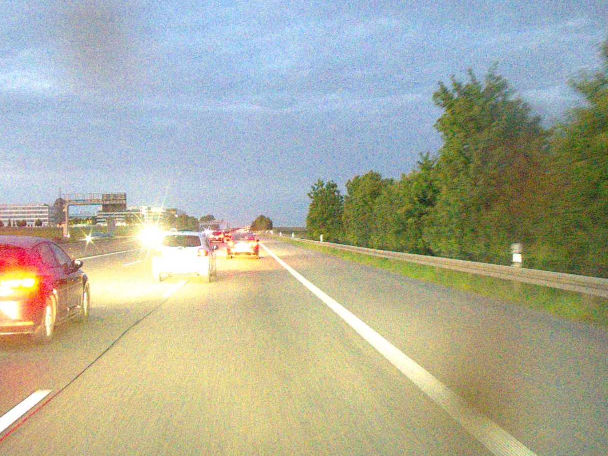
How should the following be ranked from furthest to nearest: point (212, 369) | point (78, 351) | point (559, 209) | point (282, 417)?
point (559, 209) → point (78, 351) → point (212, 369) → point (282, 417)

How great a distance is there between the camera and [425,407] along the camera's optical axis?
23.7 feet

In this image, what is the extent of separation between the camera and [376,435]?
20.3 feet

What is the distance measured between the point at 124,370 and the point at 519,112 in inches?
1017

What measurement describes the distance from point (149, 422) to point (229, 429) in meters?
0.68

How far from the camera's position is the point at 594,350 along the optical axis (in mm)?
11071

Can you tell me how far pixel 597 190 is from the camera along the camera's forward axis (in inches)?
830

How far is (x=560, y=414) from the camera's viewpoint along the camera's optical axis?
276 inches

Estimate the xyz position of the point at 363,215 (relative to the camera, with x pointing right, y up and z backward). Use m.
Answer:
(4.43, 0.90, -60.52)

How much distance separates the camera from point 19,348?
29.8 feet

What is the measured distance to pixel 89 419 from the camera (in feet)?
21.4

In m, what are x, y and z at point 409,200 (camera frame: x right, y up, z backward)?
(5.70, 1.43, -43.71)

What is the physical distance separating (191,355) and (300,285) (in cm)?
1418

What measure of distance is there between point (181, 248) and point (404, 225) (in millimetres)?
23348

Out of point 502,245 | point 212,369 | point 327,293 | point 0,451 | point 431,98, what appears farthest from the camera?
point 431,98

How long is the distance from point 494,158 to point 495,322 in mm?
18231

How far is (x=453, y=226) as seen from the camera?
33.8 meters

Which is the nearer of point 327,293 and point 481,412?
point 481,412

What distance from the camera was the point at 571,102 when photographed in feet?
73.5

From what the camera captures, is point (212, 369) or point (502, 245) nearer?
point (212, 369)

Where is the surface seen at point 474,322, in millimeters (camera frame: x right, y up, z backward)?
(2987, -1579, -14273)

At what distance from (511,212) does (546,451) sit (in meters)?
26.0
